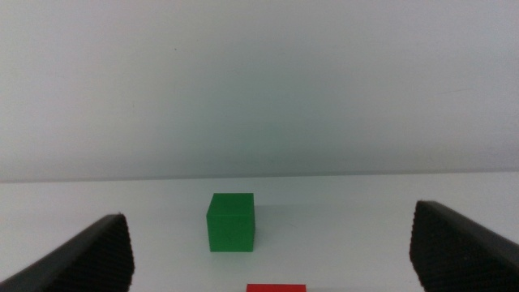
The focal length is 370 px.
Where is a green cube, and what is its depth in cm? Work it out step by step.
Position in the image: (233, 222)
Edge pixels: (230, 193), (230, 251)
Span in the image = 251 - 193 = 58 px
Physical span ≈ 6.9 cm
Distance from the camera = focal length · physical span / span in the image = 370 · 6.9 / 58 = 44.0 cm
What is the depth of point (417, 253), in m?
0.12
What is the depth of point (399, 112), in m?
0.63
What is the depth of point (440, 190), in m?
0.56
